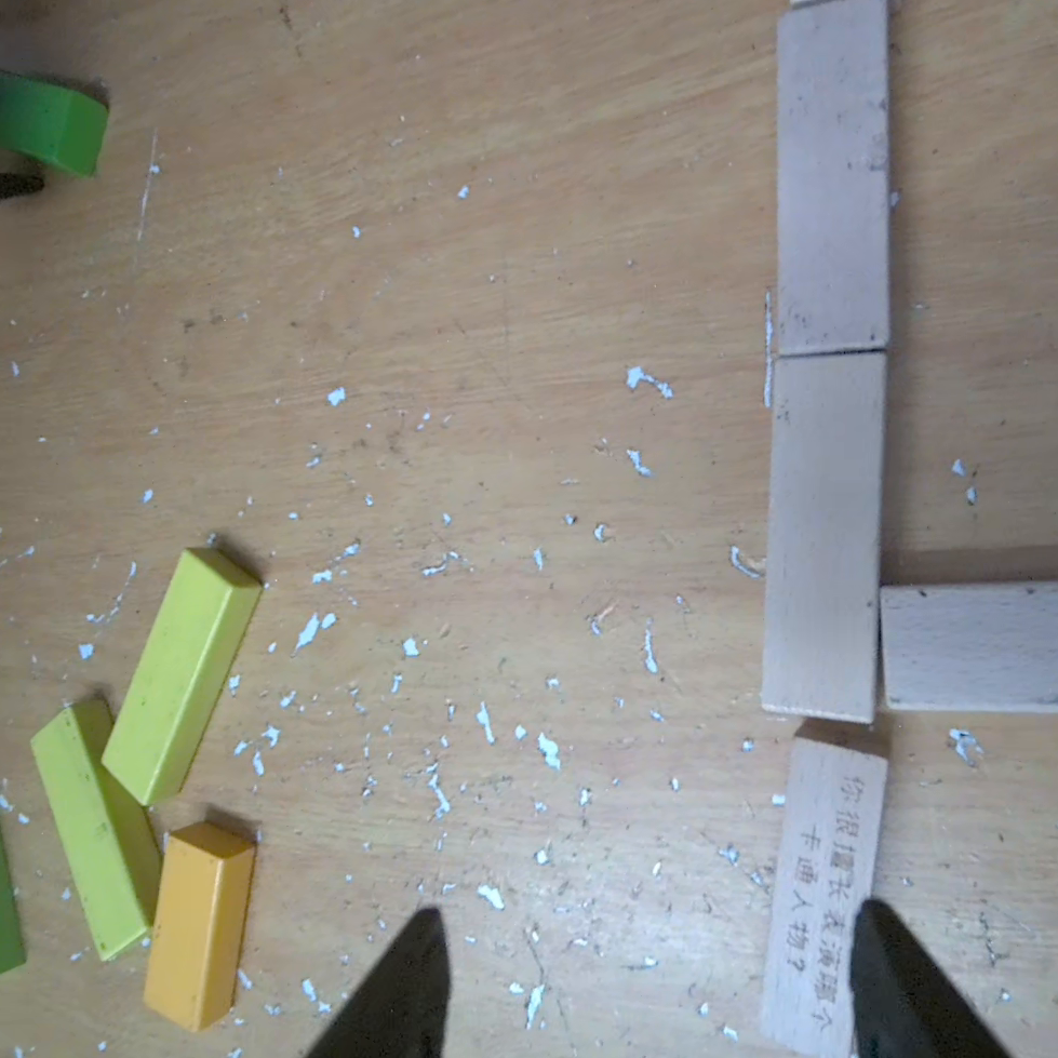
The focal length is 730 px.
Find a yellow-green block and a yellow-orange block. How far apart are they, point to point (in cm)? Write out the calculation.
Yellow-green block: at (213, 593), depth ≈ 26.4 cm
Yellow-orange block: at (205, 876), depth ≈ 25.9 cm
Difference across the image ≈ 9.4 cm
Depth difference = 26.4 - 25.9 = 0.5 cm
Distance = √(difference across the image² + depth difference²) = √(9.4² + 0.5²) = 9.4 cm
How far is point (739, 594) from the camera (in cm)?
21.1
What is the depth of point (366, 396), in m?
0.261
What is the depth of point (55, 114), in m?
0.304
